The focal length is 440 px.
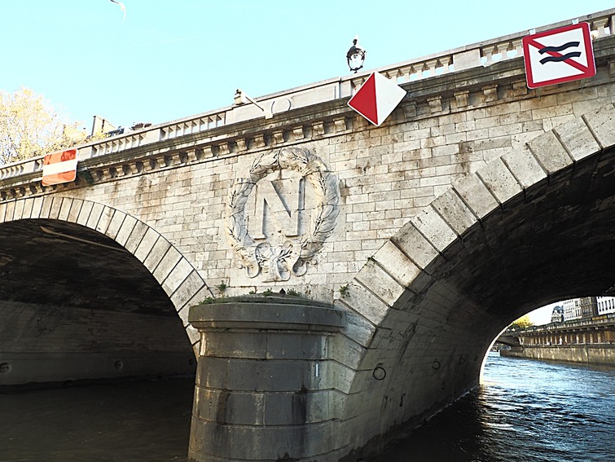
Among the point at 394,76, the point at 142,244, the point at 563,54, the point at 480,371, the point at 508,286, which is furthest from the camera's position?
the point at 480,371

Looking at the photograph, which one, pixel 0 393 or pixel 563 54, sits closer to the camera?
pixel 563 54

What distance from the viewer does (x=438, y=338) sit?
472 inches

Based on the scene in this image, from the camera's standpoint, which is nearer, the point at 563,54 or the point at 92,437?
the point at 563,54

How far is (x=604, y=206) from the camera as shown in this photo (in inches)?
354

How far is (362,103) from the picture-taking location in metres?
8.41

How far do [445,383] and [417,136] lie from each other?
10.2 meters

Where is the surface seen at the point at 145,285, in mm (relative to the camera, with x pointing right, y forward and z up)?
(-6953, 19043, -2340)

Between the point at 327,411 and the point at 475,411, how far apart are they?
33.8 ft

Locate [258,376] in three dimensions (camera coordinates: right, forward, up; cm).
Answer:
(-75, 679, -222)

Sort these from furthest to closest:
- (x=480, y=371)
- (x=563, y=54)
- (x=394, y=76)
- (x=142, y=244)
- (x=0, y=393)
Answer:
(x=480, y=371) > (x=0, y=393) > (x=142, y=244) > (x=394, y=76) > (x=563, y=54)

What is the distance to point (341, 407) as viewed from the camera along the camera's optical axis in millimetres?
7469

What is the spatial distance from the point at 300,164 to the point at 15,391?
16.4 m

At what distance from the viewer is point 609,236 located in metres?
10.9

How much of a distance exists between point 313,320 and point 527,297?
495 inches

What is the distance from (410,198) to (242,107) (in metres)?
4.80

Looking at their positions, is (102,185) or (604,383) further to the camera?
(604,383)

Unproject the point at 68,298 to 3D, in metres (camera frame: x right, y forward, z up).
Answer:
(-10.29, 19.13, -2.91)

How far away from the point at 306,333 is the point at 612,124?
5609 millimetres

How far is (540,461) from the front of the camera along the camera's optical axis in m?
9.21

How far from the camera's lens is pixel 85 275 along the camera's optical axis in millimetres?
17654

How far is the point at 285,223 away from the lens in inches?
348

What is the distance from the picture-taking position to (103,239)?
1397 cm
